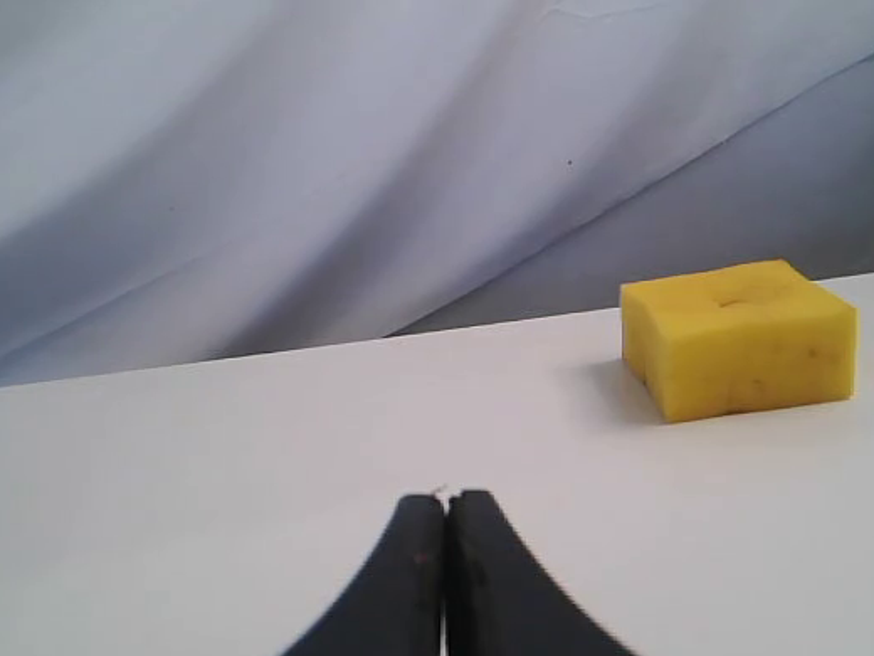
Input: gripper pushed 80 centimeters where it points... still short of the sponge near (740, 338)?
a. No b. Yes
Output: a.
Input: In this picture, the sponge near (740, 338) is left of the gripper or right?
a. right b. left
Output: a.
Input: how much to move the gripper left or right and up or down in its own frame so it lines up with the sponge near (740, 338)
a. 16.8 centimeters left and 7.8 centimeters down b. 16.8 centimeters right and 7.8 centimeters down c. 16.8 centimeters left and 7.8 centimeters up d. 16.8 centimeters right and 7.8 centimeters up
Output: b.
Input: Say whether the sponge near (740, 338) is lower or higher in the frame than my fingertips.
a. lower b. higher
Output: b.
